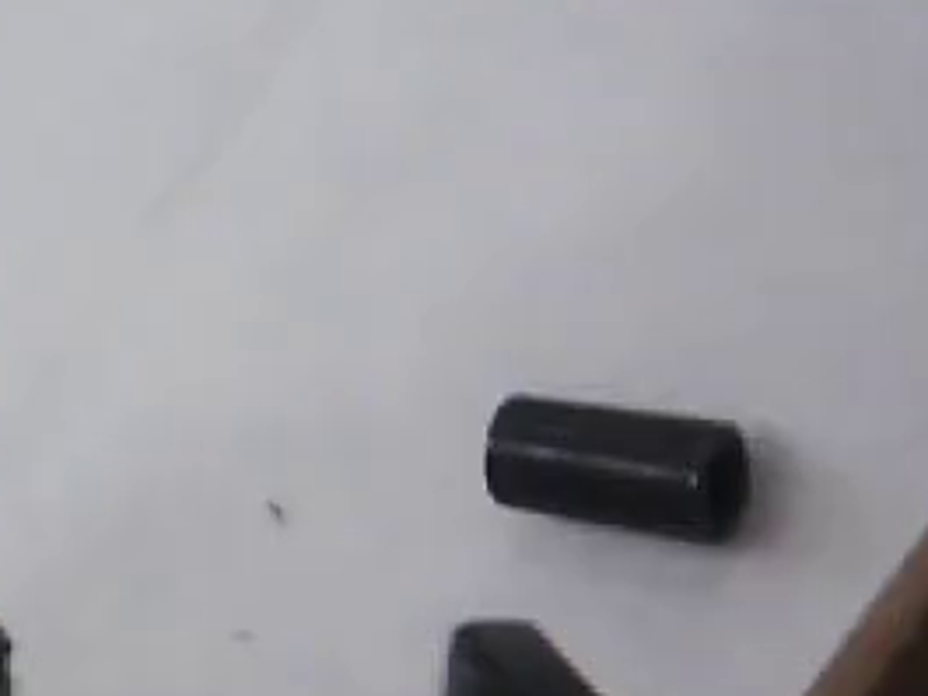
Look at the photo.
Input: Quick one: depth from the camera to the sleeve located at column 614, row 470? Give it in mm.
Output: The camera is 242 mm from the sleeve located at column 614, row 470.
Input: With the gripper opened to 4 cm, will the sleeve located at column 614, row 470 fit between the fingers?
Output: yep
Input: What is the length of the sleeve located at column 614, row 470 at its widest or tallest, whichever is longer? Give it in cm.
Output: Somewhere around 4 cm.
